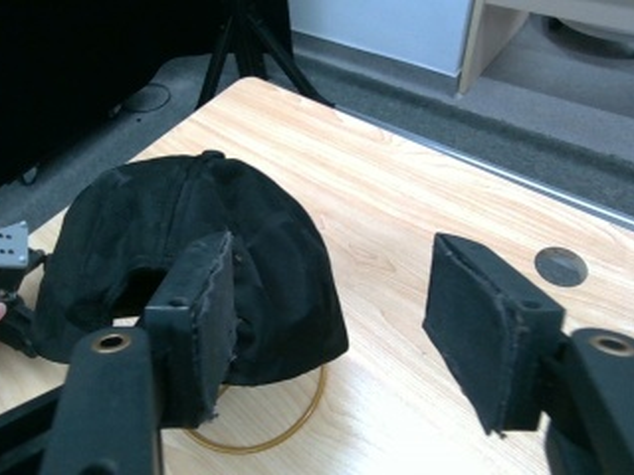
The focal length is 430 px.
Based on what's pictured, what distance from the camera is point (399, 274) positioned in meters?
0.47

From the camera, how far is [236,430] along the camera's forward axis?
0.39 meters

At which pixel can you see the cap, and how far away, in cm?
[173, 238], 20.2 cm

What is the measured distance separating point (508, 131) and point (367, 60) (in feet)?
2.02

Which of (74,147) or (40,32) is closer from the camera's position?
(40,32)

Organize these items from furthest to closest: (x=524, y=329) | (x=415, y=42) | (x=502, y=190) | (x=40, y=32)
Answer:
(x=415, y=42) → (x=40, y=32) → (x=502, y=190) → (x=524, y=329)

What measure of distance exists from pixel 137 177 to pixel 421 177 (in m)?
0.41

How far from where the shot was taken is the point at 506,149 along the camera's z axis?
1409 mm

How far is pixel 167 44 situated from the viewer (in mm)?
1762

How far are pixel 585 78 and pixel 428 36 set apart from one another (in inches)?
23.39

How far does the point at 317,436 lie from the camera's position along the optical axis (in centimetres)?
38.0

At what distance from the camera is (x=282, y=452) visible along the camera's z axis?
1.227 feet

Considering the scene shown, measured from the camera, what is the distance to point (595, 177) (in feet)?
4.30

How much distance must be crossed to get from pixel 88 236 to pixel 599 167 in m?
1.48

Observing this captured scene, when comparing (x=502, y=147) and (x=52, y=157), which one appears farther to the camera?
(x=52, y=157)

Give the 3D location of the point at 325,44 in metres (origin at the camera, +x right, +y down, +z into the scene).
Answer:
(0.035, -0.804, 1.792)

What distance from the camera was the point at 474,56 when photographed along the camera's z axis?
150.4cm

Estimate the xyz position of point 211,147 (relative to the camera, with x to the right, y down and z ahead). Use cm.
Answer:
(-15.9, -13.4, 63.4)
